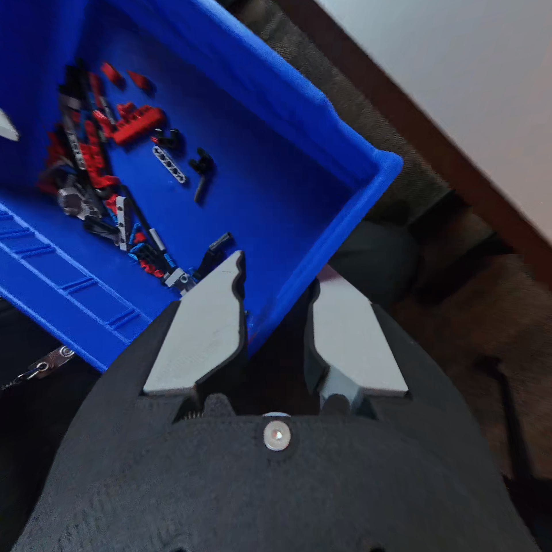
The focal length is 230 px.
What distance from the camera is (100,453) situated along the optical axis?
0.050 meters

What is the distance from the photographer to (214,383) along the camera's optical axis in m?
0.066

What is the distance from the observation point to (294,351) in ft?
0.745

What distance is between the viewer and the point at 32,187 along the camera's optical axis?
0.234m

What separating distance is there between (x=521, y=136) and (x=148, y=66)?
0.270m

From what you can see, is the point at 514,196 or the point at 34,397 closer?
the point at 514,196

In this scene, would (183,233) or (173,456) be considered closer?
(173,456)

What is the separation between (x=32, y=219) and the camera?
0.212 m

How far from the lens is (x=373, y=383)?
0.064 metres

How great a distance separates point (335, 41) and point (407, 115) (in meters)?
0.074

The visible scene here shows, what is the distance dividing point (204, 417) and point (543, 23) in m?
0.266

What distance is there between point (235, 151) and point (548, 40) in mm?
204

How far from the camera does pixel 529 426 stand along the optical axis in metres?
0.812

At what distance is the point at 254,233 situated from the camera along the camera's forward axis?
20.0 cm

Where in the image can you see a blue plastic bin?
[385,167]

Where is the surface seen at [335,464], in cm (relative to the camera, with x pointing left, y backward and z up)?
(-1.2, -4.6, -3.7)

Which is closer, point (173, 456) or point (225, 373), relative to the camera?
point (173, 456)

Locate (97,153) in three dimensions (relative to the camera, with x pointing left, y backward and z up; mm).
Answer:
(177, -229, 122)
